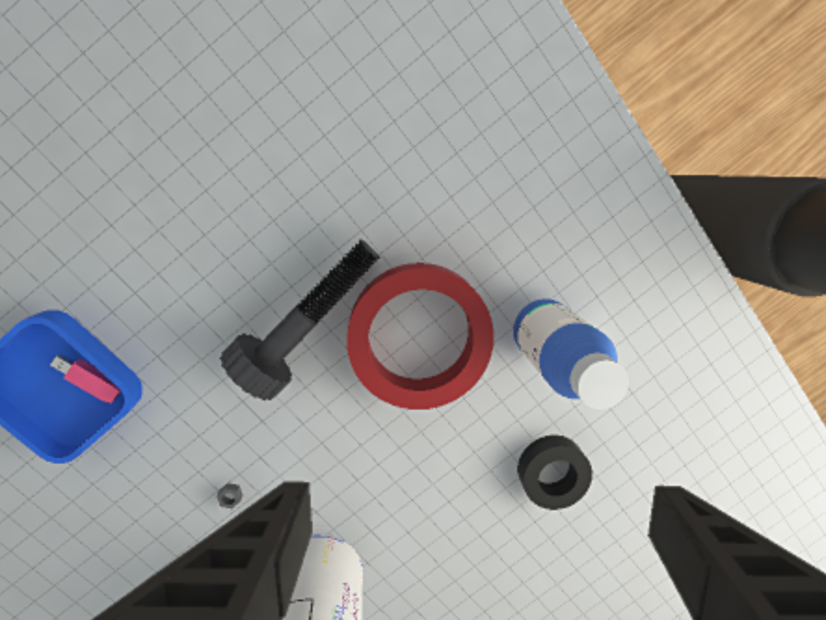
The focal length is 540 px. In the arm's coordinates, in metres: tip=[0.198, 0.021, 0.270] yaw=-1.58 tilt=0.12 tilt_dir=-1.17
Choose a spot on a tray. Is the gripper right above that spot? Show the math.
Tray: pixel (43, 390)
Spot straight below the gripper: (406, 274)
Gap right in the picture ≈ -0.259 m
Gap up in the picture ≈ -0.084 m
Picture right, in the arm's axes = (cos(yaw), sin(yaw)) = (cos(-1.58), sin(-1.58)) = (-0.009, -1.000)
Picture up, in the arm's axes = (-sin(yaw), cos(yaw)) = (1.000, -0.009)
Move = gap right · picture right + gap up · picture up = -0.259 · (-0.009, -1.000) + (-0.084) · (1.000, -0.009) = (-0.082, 0.260) m
Goal = tip + move = (0.198, 0.021) + (-0.082, 0.260) = (0.116, 0.281) m
Distance to move = √((-0.082)² + 0.260²) = 0.273 m
Lined up (within 0.02 m)? 0.273 ≥ 0.02, so no
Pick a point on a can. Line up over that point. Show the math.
Can: pixel (326, 594)
Spot straight below the gripper: (406, 274)
Gap right in the picture ≈ -0.059 m
Gap up in the picture ≈ -0.219 m
Picture right, in the arm's axes = (cos(yaw), sin(yaw)) = (cos(-1.58), sin(-1.58)) = (-0.009, -1.000)
Picture up, in the arm's axes = (-sin(yaw), cos(yaw)) = (1.000, -0.009)
Move = gap right · picture right + gap up · picture up = -0.059 · (-0.009, -1.000) + (-0.219) · (1.000, -0.009) = (-0.218, 0.061) m
Goal = tip + move = (0.198, 0.021) + (-0.218, 0.061) = (-0.020, 0.082) m
Distance to move = √((-0.218)² + 0.061²) = 0.226 m
Lined up before the move (within 0.02 m)? 0.226 ≥ 0.02, so no
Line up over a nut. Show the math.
Nut: pixel (227, 501)
Spot straight below the gripper: (406, 274)
Gap right in the picture ≈ -0.138 m
Gap up in the picture ≈ -0.182 m
Picture right, in the arm's axes = (cos(yaw), sin(yaw)) = (cos(-1.58), sin(-1.58)) = (-0.009, -1.000)
Picture up, in the arm's axes = (-sin(yaw), cos(yaw)) = (1.000, -0.009)
Move = gap right · picture right + gap up · picture up = -0.138 · (-0.009, -1.000) + (-0.182) · (1.000, -0.009) = (-0.181, 0.140) m
Goal = tip + move = (0.198, 0.021) + (-0.181, 0.140) = (0.017, 0.161) m
Distance to move = √((-0.181)² + 0.140²) = 0.229 m
Lined up before the move (within 0.02 m)? 0.229 ≥ 0.02, so no
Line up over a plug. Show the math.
Plug: pixel (86, 378)
Spot straight below the gripper: (406, 274)
Gap right in the picture ≈ -0.224 m
Gap up in the picture ≈ -0.073 m
Picture right, in the arm's axes = (cos(yaw), sin(yaw)) = (cos(-1.58), sin(-1.58)) = (-0.009, -1.000)
Picture up, in the arm's axes = (-sin(yaw), cos(yaw)) = (1.000, -0.009)
Move = gap right · picture right + gap up · picture up = -0.224 · (-0.009, -1.000) + (-0.073) · (1.000, -0.009) = (-0.071, 0.225) m
Goal = tip + move = (0.198, 0.021) + (-0.071, 0.225) = (0.127, 0.246) m
Distance to move = √((-0.071)² + 0.225²) = 0.236 m
Lined up before the move (within 0.02 m)? 0.236 ≥ 0.02, so no
